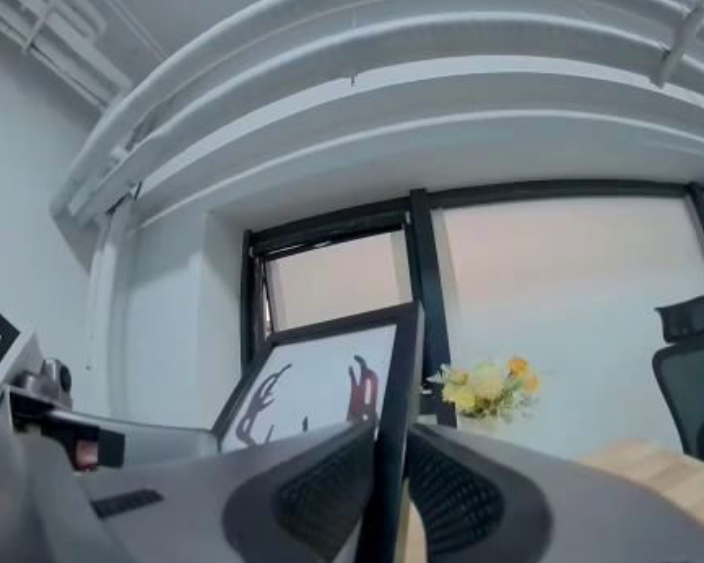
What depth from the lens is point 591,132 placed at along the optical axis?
63.4 cm

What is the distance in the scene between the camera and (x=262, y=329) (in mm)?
1242

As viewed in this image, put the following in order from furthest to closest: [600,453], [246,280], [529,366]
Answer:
[246,280] > [600,453] > [529,366]

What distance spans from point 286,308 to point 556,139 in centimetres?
144.1

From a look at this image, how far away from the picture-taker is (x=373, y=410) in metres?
0.117

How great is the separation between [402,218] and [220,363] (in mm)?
1007

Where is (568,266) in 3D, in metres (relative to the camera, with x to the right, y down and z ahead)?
(0.930, -0.091, 0.818)

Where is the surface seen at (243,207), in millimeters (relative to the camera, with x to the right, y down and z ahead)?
(-498, -337, 1095)

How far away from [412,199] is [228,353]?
1061 mm

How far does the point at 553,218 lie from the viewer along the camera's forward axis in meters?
0.889

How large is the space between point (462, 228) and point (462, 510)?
1111 mm

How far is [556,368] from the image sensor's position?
28.62 inches

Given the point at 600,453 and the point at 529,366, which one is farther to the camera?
the point at 600,453

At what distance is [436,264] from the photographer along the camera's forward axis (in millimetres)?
914

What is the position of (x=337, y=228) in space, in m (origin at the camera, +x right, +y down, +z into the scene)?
(-0.069, -0.240, 1.121)

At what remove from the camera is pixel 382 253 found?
1.158 m

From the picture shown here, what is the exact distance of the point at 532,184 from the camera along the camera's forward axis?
0.916 metres

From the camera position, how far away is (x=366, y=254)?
1184 mm

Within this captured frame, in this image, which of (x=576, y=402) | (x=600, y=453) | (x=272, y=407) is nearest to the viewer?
(x=272, y=407)

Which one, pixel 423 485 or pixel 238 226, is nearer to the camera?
pixel 423 485

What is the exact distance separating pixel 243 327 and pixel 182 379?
0.360 m

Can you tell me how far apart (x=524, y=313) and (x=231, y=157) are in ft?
4.692

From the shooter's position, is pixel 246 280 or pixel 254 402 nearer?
pixel 254 402
